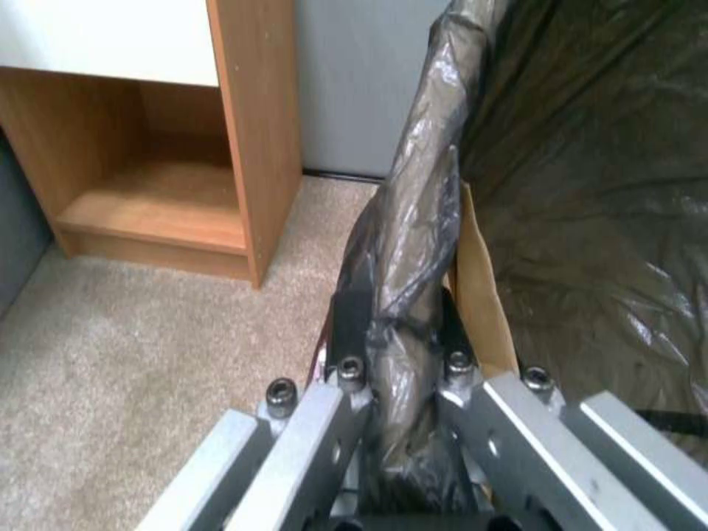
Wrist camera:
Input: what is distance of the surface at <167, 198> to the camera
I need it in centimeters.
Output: 70.2 cm
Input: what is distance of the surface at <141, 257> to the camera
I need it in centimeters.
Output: 67.4 cm
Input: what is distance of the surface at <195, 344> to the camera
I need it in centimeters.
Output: 57.9 cm
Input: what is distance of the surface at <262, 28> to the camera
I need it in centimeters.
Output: 55.4 cm
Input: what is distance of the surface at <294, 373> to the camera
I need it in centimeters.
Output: 55.7 cm
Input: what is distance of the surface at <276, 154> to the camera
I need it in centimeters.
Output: 67.4 cm
